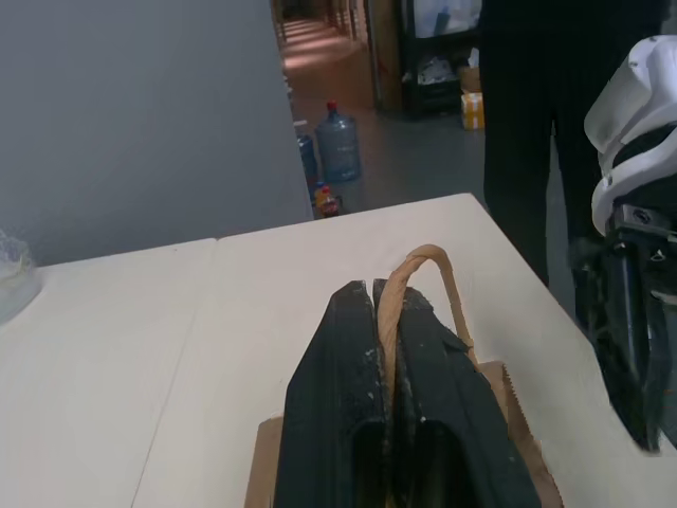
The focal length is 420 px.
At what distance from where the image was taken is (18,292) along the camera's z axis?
0.55m

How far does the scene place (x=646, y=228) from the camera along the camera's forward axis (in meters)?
0.17

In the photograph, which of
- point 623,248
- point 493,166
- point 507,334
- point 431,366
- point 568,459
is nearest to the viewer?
point 431,366

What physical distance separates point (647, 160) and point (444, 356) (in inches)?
6.45

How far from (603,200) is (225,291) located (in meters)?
0.42

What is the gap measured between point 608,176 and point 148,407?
397 mm

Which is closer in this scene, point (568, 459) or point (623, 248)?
point (623, 248)

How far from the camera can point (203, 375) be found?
0.41m

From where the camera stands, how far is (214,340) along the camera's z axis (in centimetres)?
44.7

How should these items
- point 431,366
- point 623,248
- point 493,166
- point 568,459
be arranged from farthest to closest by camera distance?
1. point 493,166
2. point 568,459
3. point 623,248
4. point 431,366

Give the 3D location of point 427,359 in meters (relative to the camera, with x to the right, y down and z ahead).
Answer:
(0.014, 0.016, 0.065)

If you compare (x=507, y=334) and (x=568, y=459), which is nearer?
(x=568, y=459)

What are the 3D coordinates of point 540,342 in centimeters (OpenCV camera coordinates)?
(17.9, 7.6, 37.2)

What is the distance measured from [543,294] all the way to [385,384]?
0.41m

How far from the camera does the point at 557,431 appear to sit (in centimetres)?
30.0

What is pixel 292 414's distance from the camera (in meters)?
0.06

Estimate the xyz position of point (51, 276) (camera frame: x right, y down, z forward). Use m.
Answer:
(-0.428, 0.029, 0.615)

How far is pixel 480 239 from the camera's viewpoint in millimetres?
526

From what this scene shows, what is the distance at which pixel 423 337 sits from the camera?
0.07m

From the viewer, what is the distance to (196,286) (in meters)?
0.54

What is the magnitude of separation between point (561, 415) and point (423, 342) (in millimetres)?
304

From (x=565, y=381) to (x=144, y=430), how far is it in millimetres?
357
